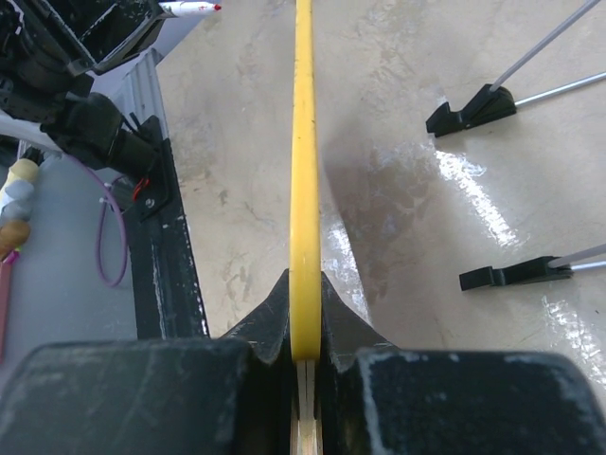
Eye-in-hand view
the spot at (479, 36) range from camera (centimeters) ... 36.7
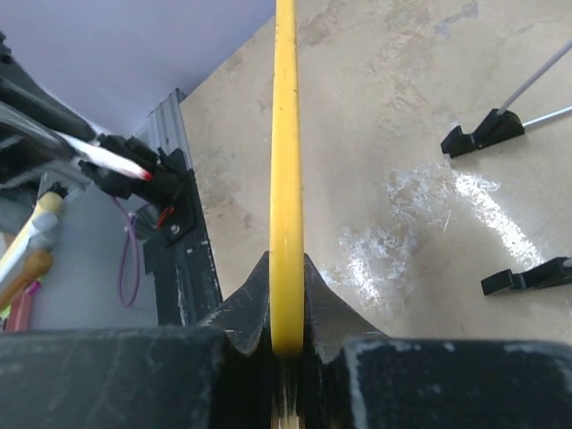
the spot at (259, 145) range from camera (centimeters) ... 62.0
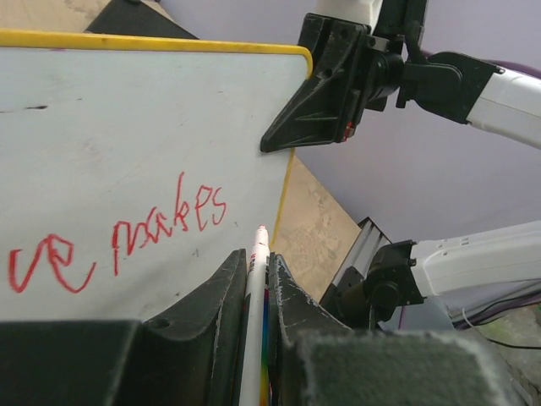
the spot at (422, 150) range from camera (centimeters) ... 66.2
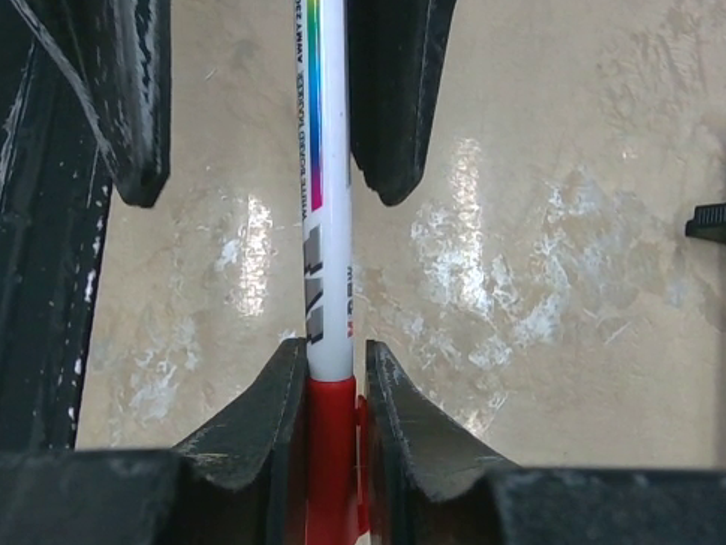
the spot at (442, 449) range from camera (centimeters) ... 8.4
